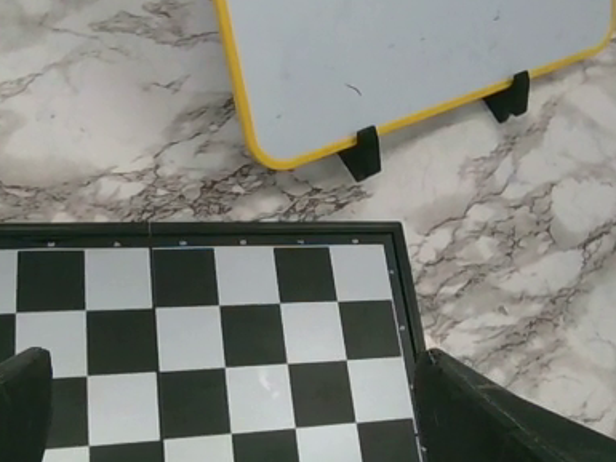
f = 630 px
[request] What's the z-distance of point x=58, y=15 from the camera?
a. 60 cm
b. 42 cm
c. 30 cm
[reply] b
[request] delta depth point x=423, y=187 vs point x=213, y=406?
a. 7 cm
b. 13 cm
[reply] b
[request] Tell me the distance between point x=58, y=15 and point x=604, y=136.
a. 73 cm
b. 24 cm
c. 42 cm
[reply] c
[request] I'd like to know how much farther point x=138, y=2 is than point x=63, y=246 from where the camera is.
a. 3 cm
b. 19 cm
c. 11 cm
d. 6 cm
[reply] c
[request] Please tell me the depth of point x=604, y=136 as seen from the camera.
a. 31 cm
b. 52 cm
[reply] b
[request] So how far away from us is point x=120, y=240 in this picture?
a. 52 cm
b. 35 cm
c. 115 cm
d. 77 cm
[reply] b
